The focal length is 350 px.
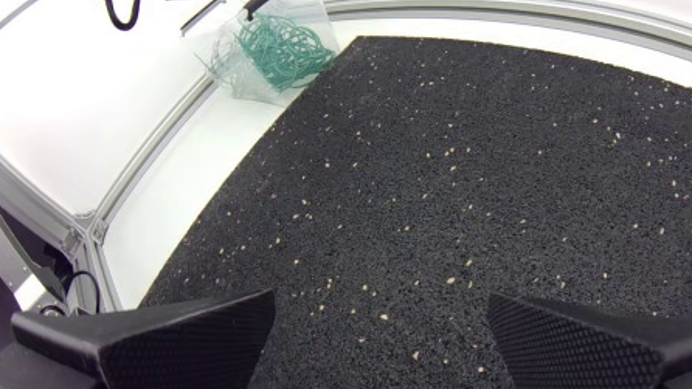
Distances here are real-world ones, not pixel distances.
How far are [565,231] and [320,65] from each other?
0.443 metres

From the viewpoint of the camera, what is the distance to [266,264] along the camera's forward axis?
1.163 feet

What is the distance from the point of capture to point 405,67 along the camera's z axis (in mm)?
445

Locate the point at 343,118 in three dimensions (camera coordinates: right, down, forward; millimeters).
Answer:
(-4, -95, 435)

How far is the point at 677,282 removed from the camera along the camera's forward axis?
0.163 meters

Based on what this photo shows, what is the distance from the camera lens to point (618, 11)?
0.311 metres

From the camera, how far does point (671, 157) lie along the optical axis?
8.33 inches

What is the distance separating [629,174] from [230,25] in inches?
18.30

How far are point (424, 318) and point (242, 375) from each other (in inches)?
7.62

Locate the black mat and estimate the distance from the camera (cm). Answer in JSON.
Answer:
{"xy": [494, 149], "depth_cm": 30.8}

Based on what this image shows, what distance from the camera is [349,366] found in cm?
25.2

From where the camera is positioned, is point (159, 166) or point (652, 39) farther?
point (159, 166)

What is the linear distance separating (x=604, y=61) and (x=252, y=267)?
0.475 m

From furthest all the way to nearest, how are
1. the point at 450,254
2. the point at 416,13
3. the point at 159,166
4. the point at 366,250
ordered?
the point at 159,166 → the point at 416,13 → the point at 366,250 → the point at 450,254

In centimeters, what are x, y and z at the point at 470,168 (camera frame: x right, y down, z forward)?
(11.3, -2.5, 30.7)

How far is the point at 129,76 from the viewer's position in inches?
25.40

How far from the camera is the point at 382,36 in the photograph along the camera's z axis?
52.7 cm

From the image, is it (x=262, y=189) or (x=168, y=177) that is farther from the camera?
(x=168, y=177)
